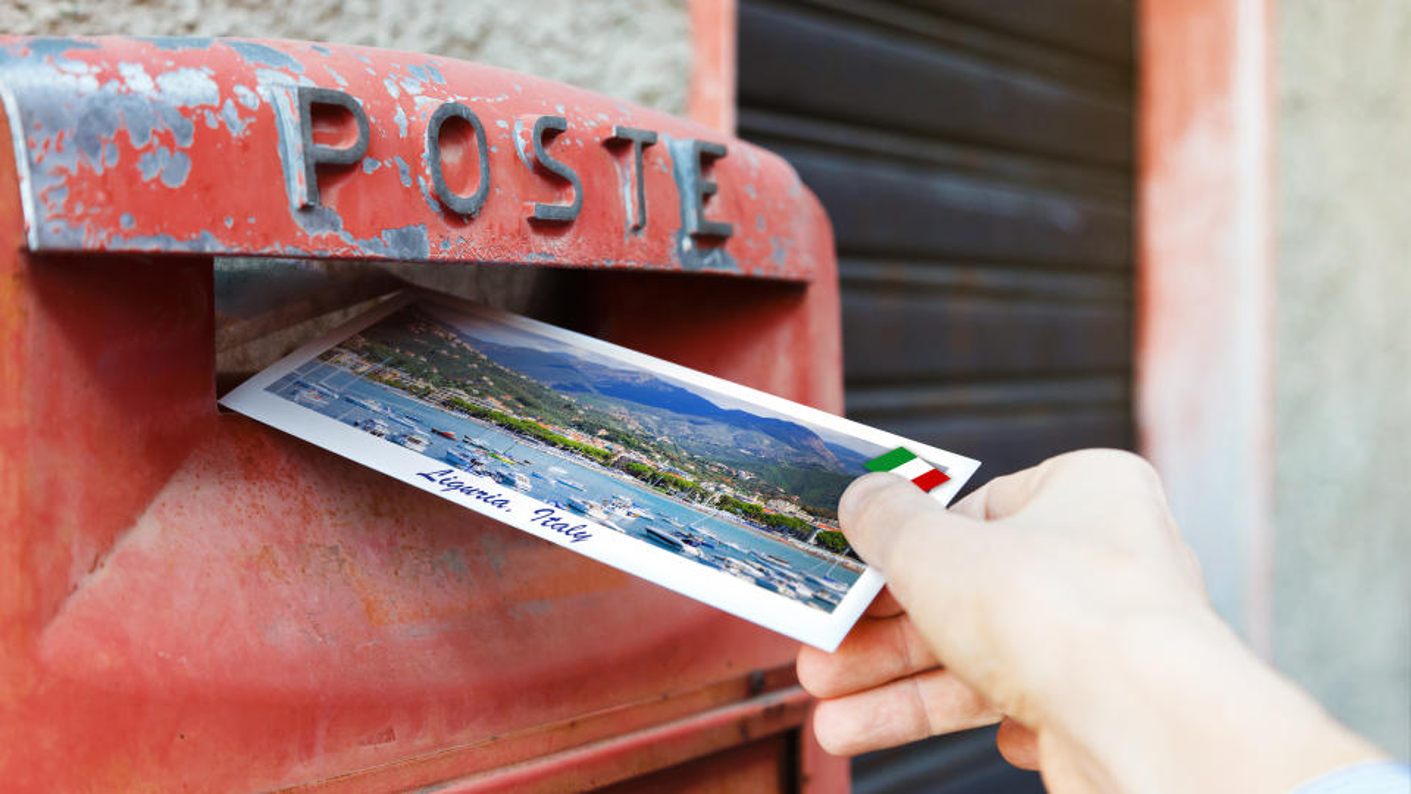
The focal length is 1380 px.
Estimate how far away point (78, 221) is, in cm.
22.1
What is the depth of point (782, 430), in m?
0.30
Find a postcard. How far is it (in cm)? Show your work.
Location: (603, 450)
Endpoints: (268, 368), (950, 497)
Size in pixels = √((950 − 268)² + (497 − 368)²) = 694 px
Physical size ≈ 14.0 cm
Depth = focal length × physical size / size in pixels = 1380 × 14.0 / 694 = 27.8 cm
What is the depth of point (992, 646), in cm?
24.4
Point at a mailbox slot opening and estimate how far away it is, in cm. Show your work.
Location: (535, 293)
Endpoints: (218, 302), (795, 306)
Size in pixels = √((795 − 218)² + (306 − 302)²) = 577 px
Physical size ≈ 14.4 cm
Depth = focal length × physical size / size in pixels = 1380 × 14.4 / 577 = 34.4 cm
